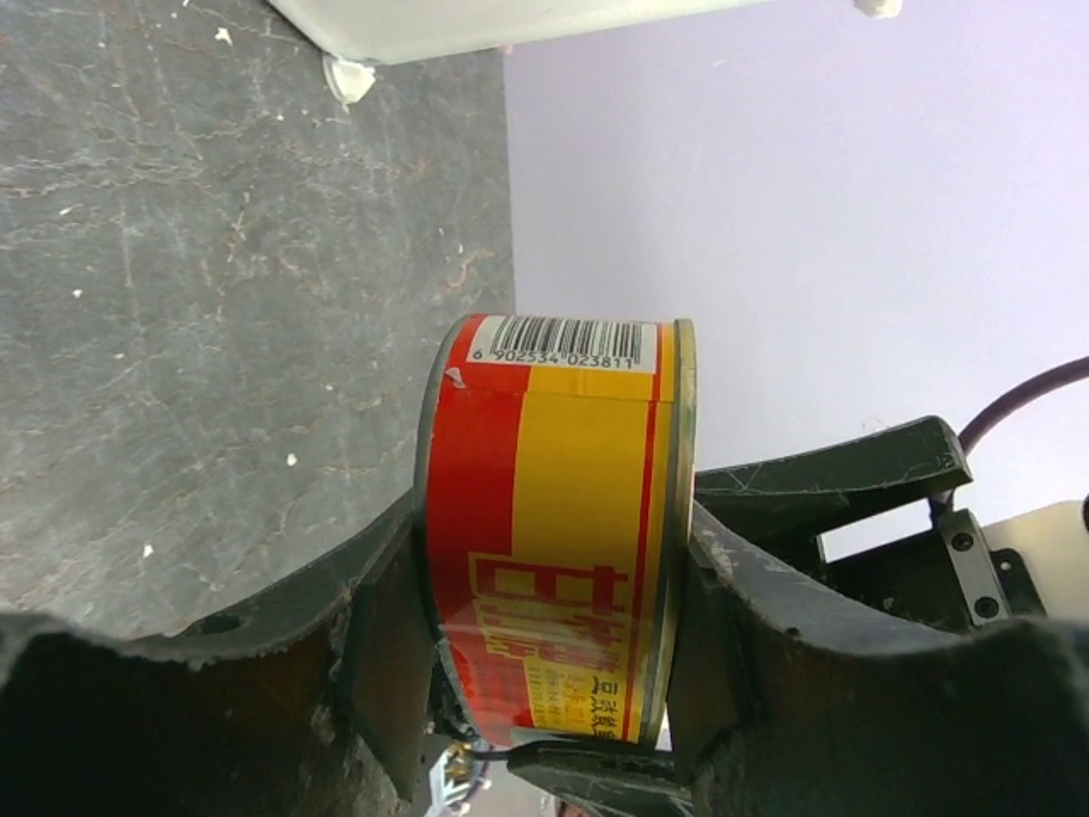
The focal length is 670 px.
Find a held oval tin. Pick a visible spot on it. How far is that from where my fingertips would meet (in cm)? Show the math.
Where the fingertips would meet: pixel (544, 493), depth ≈ 14.9 cm
Held oval tin: pixel (562, 528), depth ≈ 10.2 cm
Forward = object depth - fingertip depth = 10.2 - 14.9 = -4.7 cm
Right of the fingertips ≈ 0.4 cm
Down from the fingertips ≈ -0.1 cm
Distance = √(forward² + right² + down²) = √((-4.7)² + 0.4² + (-0.1)²) = 4.7 cm
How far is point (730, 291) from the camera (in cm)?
77.7
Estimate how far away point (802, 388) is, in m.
0.763
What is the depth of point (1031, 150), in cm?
70.7
